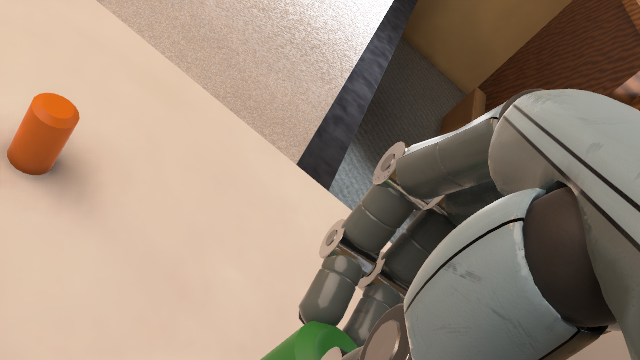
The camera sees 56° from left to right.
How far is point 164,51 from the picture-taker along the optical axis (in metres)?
0.927

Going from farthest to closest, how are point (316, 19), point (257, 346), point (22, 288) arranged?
point (316, 19), point (257, 346), point (22, 288)

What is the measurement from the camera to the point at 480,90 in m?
2.711

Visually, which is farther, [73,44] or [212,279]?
[73,44]

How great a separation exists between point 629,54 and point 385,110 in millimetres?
964

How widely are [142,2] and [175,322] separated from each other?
70.5cm

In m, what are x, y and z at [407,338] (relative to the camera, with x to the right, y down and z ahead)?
(0.018, 0.033, 0.125)

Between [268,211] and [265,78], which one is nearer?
[268,211]

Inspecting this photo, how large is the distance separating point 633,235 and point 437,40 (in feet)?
10.433

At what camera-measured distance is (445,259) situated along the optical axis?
11.5cm

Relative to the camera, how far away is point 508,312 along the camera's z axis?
10.4 cm

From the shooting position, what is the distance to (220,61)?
1.005 metres

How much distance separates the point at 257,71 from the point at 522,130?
95.7 cm

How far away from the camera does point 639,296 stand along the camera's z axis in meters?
0.076

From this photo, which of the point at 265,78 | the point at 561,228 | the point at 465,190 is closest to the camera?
the point at 561,228

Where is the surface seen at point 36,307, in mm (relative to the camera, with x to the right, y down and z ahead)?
(-166, 75, 355)

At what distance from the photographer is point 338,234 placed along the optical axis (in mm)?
208

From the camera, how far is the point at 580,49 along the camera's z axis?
2156 millimetres

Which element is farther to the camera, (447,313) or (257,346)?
(257,346)

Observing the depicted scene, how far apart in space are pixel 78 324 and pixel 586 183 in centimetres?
33.7

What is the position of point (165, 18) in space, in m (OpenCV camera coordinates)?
(-0.251, -0.262, 0.983)

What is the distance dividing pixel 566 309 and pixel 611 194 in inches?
0.86

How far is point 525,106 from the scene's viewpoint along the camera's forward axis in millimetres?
139
